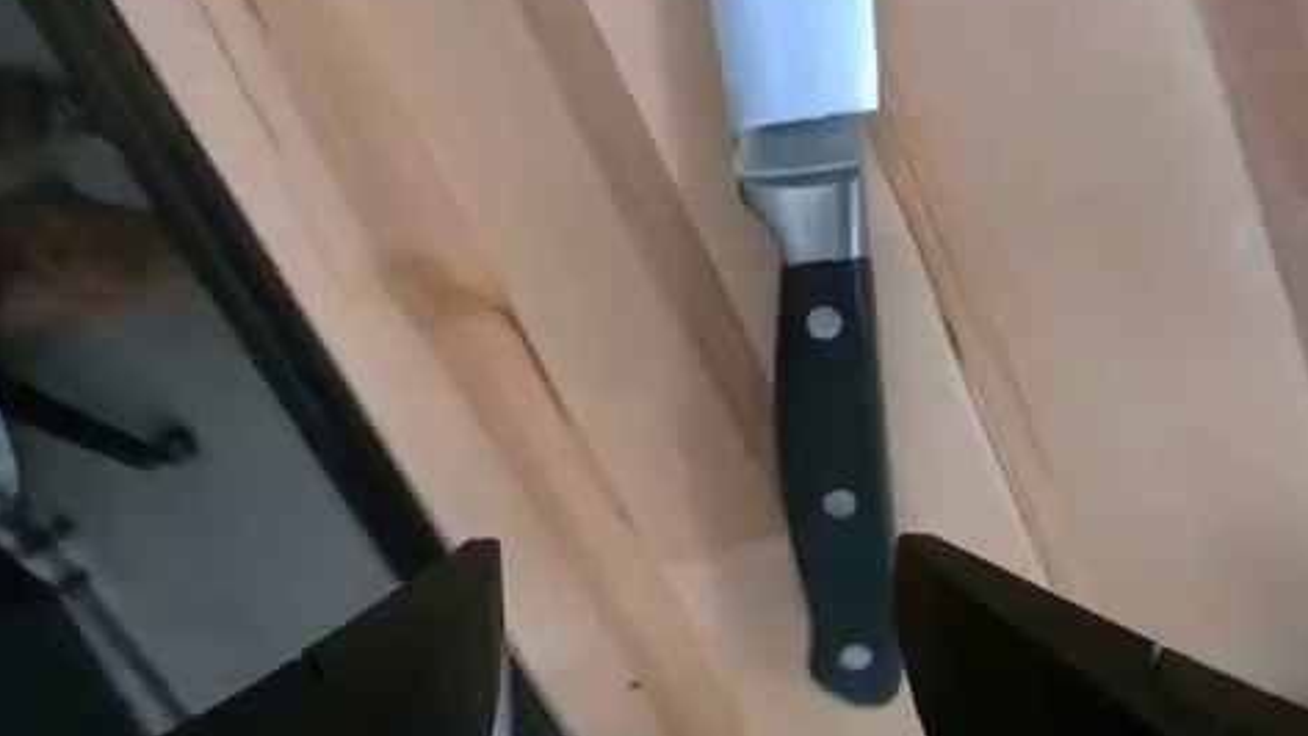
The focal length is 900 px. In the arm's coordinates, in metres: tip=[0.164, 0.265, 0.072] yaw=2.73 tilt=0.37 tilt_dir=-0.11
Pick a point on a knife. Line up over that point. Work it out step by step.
Knife: at (825, 385)
Where the gripper would land: (818, 359)
Error right in the image ≈ 0.001 m
Error up in the image ≈ -0.006 m
Image right, in the arm's axes = (cos(yaw), sin(yaw)) = (cos(2.73), sin(2.73)) = (-0.916, 0.400)
Image up, in the arm's axes = (-sin(yaw), cos(yaw)) = (-0.400, -0.916)
Move = error right · image right + error up · image up = 0.001 · (-0.916, 0.400) + (-0.006) · (-0.400, -0.916) = (0.001, 0.006) m
Target = tip + move = (0.164, 0.265) + (0.001, 0.006) = (0.165, 0.271) m
Distance to move = √(0.001² + 0.006²) = 0.006 m
Lined up before moving (within 0.02 m)? 0.006 < 0.02, so yes
